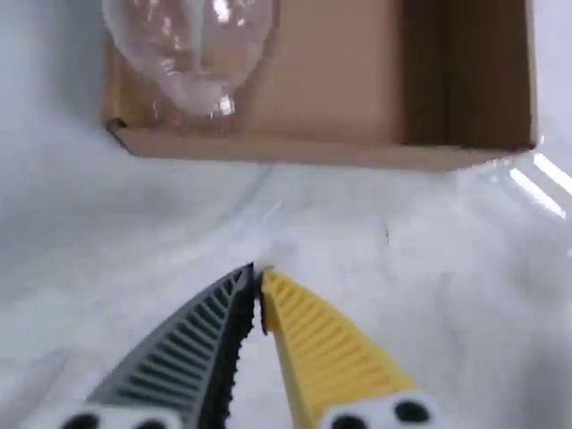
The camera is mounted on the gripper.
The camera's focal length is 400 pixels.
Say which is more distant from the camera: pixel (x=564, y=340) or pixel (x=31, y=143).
pixel (x=564, y=340)

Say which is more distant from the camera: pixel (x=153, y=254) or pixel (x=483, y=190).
pixel (x=483, y=190)

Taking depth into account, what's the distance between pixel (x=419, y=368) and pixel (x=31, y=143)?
0.205 metres

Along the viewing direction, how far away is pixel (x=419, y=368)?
0.196 metres

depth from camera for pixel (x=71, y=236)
0.173 metres

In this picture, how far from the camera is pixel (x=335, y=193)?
0.197 metres

